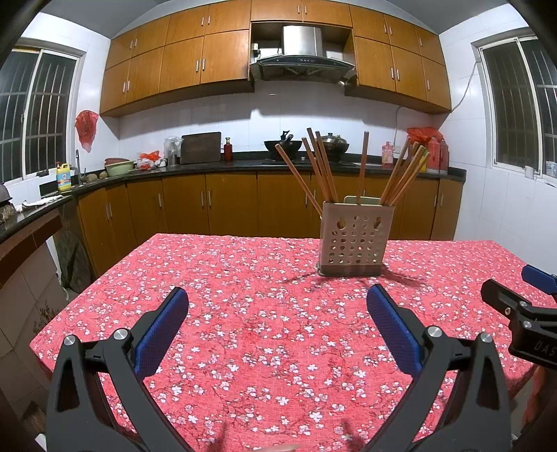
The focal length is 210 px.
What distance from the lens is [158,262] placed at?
1.388 feet

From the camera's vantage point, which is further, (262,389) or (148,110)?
(148,110)

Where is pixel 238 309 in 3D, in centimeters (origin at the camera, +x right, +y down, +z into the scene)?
(-6.0, 12.7, 30.4)

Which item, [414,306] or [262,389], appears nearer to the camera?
[262,389]

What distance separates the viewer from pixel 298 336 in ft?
0.837

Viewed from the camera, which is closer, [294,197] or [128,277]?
[128,277]

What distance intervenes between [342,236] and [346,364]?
221 mm

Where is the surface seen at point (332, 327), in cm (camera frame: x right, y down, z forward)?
(7.6, 14.1, 26.7)

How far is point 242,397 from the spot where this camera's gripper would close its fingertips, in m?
0.149

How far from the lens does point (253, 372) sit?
0.650 feet

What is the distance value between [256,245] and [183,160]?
69.48 inches

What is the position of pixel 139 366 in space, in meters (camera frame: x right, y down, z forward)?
(-0.051, 0.052, 0.054)

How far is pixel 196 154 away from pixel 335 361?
6.795ft

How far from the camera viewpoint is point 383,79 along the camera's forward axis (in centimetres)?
138.4

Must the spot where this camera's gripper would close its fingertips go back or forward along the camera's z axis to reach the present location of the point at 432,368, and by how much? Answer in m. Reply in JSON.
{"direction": "back", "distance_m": 0.085}

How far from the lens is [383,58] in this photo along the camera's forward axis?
1309 mm

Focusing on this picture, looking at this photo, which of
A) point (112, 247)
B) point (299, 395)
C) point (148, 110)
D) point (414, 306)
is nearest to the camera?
point (299, 395)

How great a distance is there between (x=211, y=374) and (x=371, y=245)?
335mm

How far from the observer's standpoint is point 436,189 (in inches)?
58.49

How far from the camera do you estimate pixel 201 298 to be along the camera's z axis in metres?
0.323

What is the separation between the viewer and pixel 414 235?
5.326ft

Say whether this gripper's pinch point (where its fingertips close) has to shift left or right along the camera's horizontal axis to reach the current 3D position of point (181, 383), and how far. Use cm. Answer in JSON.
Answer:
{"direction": "left", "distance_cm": 10.5}

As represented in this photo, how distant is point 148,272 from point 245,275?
0.675 feet

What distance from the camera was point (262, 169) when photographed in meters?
1.459

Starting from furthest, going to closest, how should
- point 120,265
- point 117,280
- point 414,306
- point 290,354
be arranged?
point 120,265 > point 117,280 > point 414,306 > point 290,354

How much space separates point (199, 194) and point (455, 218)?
231.9cm

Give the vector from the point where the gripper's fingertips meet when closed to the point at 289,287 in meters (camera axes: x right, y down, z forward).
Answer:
(0.020, 0.072, 0.235)
